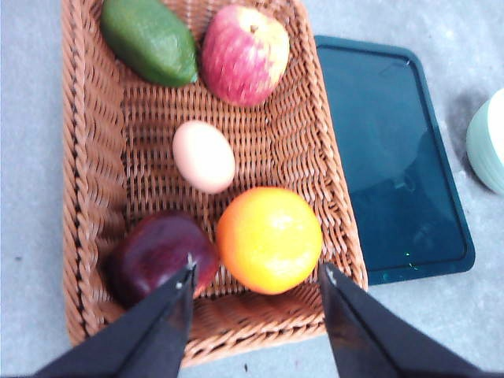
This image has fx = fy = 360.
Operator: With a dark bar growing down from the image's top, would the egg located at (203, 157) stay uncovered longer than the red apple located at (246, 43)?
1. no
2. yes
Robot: 2. yes
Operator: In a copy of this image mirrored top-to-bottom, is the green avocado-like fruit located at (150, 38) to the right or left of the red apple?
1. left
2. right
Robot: 1. left
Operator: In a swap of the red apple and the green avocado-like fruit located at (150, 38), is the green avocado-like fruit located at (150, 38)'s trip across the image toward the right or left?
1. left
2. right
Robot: 2. right
